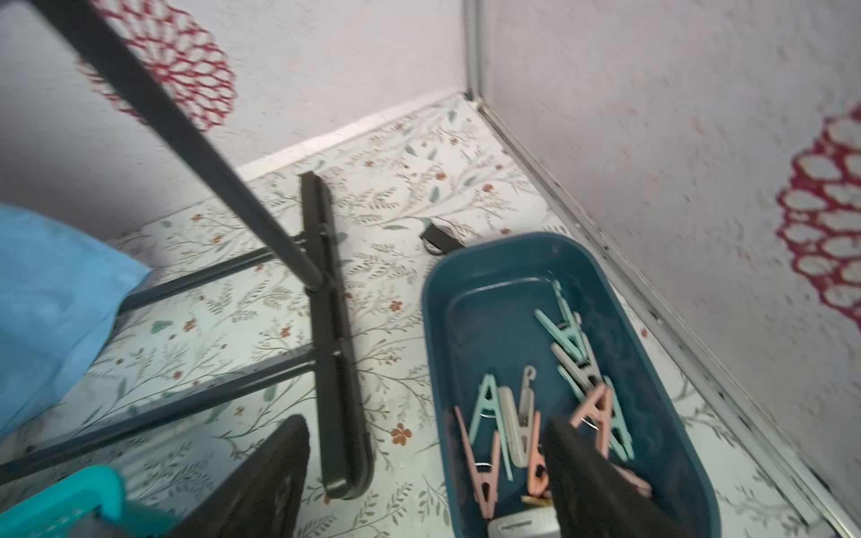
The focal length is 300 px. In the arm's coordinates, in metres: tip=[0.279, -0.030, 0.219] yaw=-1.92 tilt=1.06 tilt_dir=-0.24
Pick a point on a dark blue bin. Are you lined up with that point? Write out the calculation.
Dark blue bin: pixel (466, 289)
Spot straight below the gripper: (471, 462)
Offset right in the image ≈ 0.005 m
Offset up in the image ≈ 0.155 m
Image right, in the arm's axes = (cos(yaw), sin(yaw)) = (cos(-1.92), sin(-1.92)) = (-0.342, -0.940)
Image up, in the arm's axes = (-sin(yaw), cos(yaw)) = (0.940, -0.342)
Move = offset right × image right + offset up × image up = 0.005 × (-0.342, -0.940) + 0.155 × (0.940, -0.342) = (0.144, -0.058) m
Target = tip + move = (0.279, -0.030) + (0.144, -0.058) = (0.423, -0.088) m
Length of the move = √(0.144² + (-0.058)²) = 0.155 m
Lined up (within 0.02 m)? 0.155 ≥ 0.02, so no
